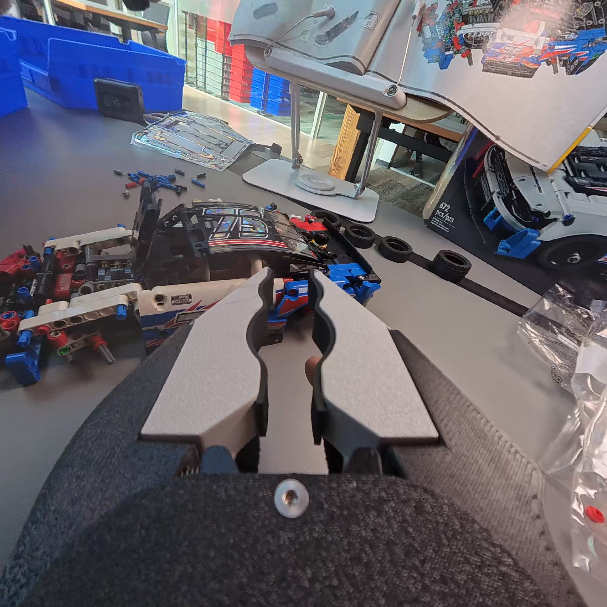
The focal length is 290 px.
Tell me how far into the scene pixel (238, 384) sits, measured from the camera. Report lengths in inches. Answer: 2.9 inches
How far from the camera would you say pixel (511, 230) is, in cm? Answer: 40.1 centimeters
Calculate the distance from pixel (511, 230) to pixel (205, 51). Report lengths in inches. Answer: 223.7 inches
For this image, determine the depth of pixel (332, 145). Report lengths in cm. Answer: 377.7 centimeters
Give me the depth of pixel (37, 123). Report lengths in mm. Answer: 434 millimeters
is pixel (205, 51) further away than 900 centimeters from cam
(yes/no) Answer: no
